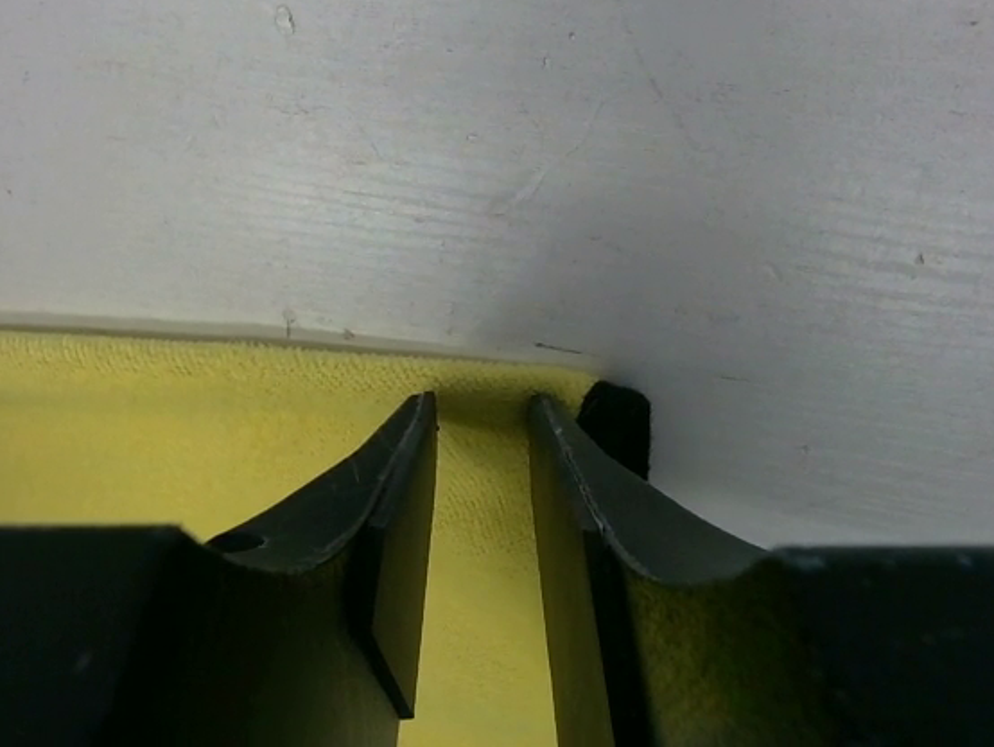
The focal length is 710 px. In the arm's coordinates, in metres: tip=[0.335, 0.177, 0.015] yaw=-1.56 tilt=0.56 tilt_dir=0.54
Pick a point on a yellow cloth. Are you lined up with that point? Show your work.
Yellow cloth: pixel (26, 428)
Where the gripper would land: (488, 402)
Gap right in the image ≈ -0.150 m
Gap up in the image ≈ -0.035 m
Image right, in the arm's axes = (cos(yaw), sin(yaw)) = (cos(-1.56), sin(-1.56)) = (0.011, -1.000)
Image up, in the arm's axes = (-sin(yaw), cos(yaw)) = (1.000, 0.011)
Move = gap right · image right + gap up · image up = -0.150 · (0.011, -1.000) + (-0.035) · (1.000, 0.011) = (-0.037, 0.150) m
New position = tip + move = (0.335, 0.177) + (-0.037, 0.150) = (0.298, 0.327) m
Length of the move = √((-0.037)² + 0.150²) = 0.154 m
Lined up (within 0.02 m)? 0.154 ≥ 0.02, so no
